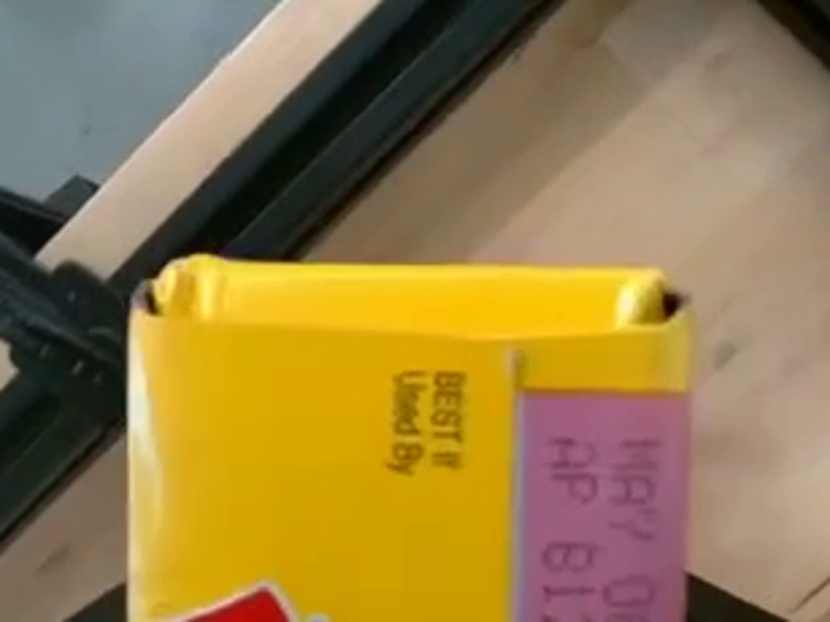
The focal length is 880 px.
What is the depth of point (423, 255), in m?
0.191
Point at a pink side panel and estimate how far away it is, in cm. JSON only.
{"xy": [601, 590], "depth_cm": 6.0}
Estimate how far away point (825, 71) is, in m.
0.175
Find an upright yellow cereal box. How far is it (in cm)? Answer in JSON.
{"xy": [396, 615], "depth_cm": 6.0}
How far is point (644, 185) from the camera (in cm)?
18.2
